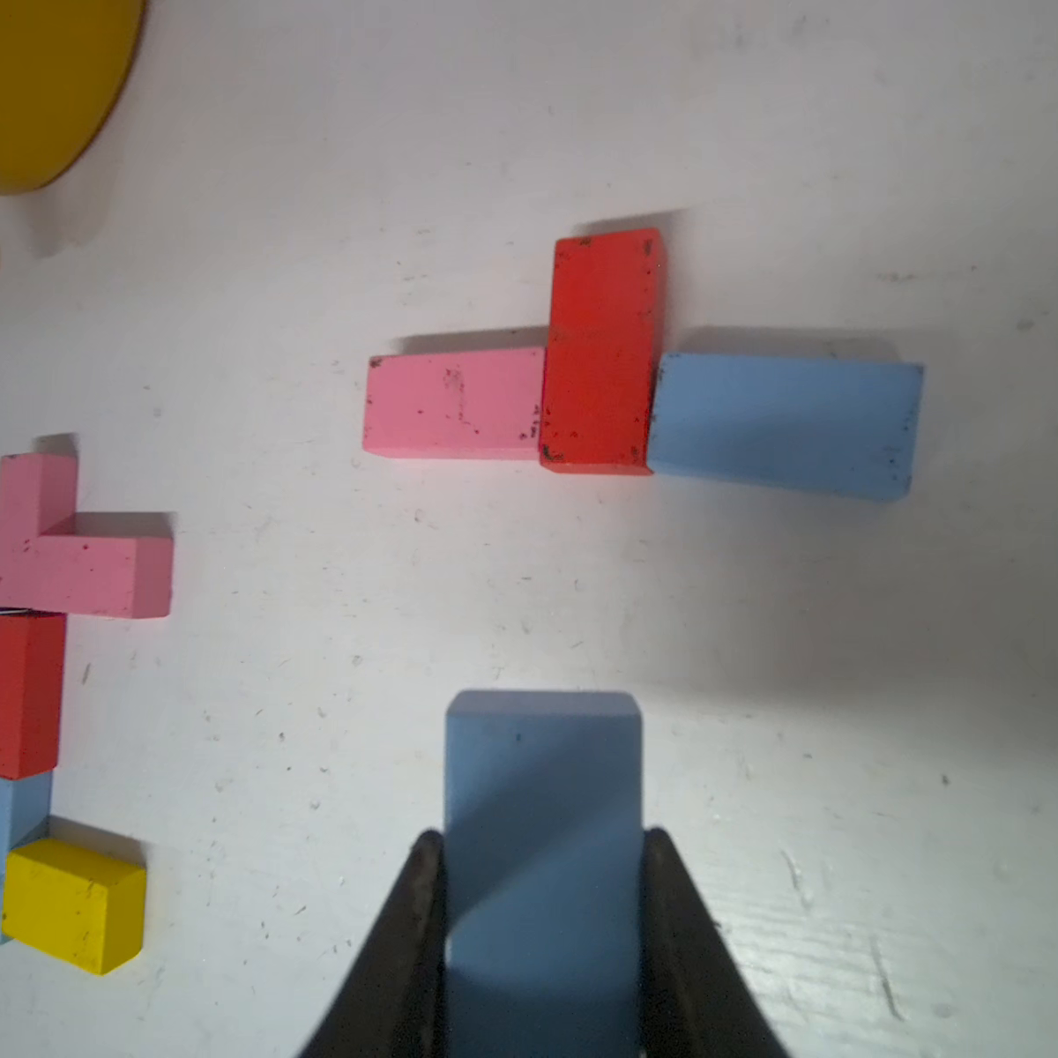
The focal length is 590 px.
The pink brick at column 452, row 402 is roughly 3 centimeters across.
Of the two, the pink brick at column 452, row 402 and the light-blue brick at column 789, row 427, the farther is the pink brick.
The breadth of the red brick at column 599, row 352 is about 3 centimeters.
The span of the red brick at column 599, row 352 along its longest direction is 6 centimeters.
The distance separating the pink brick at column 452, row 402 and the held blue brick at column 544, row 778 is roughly 11 centimeters.
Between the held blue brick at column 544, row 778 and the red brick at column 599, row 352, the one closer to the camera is the held blue brick.
